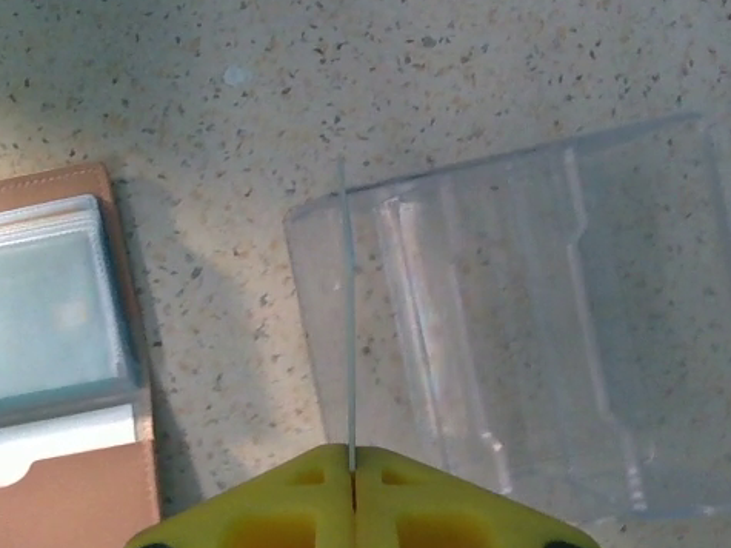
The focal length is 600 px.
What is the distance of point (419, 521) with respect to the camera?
2.81 inches

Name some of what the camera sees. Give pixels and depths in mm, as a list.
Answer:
- credit card (347, 310): 216 mm

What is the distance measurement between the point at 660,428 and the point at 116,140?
0.222m

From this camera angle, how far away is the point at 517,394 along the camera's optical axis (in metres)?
0.218

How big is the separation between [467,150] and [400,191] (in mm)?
28

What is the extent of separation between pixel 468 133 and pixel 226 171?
0.088m

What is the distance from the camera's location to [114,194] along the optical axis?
0.215 metres

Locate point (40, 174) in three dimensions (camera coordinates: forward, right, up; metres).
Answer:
(0.208, -0.115, 0.035)

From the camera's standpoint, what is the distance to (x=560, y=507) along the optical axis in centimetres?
21.9

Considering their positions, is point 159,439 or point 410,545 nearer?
point 410,545

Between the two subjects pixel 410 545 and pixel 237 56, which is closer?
pixel 410 545

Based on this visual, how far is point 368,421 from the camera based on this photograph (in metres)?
0.218

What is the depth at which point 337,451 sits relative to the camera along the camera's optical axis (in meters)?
0.088

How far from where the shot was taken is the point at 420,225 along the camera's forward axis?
216 mm

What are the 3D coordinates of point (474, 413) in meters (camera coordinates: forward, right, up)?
(0.218, 0.039, -0.050)

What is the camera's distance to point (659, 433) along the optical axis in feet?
0.718

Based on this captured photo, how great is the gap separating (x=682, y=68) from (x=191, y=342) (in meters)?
0.202
